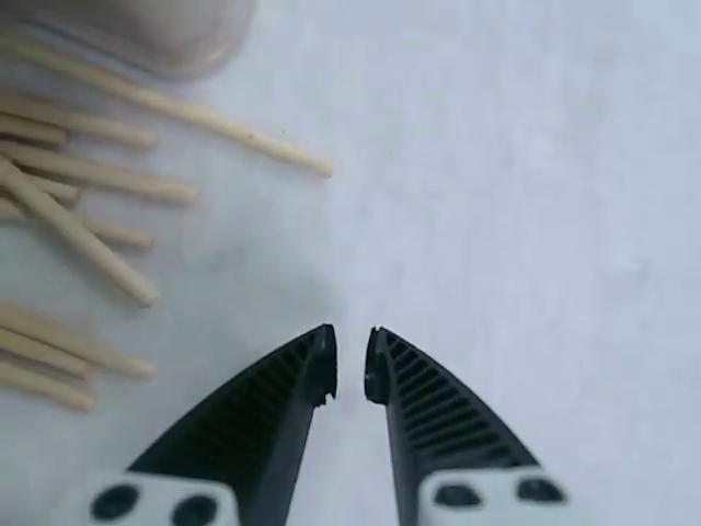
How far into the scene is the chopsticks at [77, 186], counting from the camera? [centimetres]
The distance from the camera to the chopsticks at [77, 186] is 14.9 cm.

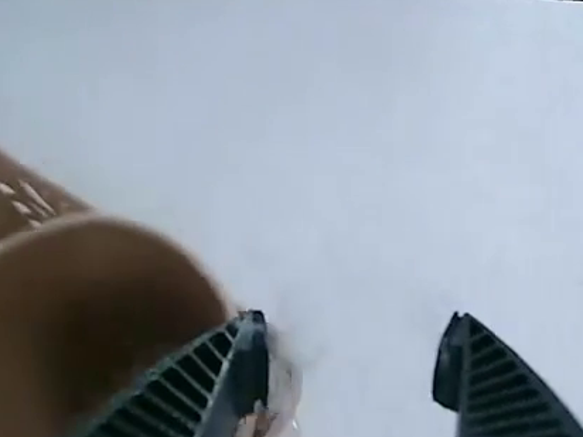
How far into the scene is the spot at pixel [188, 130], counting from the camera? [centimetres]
The distance from the camera to the spot at pixel [188, 130] is 37.6 cm.

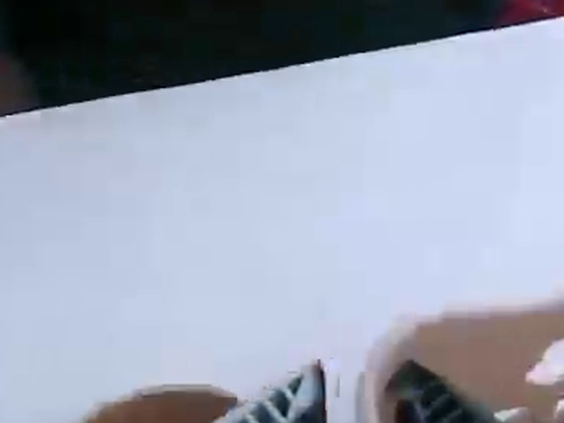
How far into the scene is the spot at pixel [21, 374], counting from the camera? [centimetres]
The distance from the camera to the spot at pixel [21, 374] is 29.1 cm.

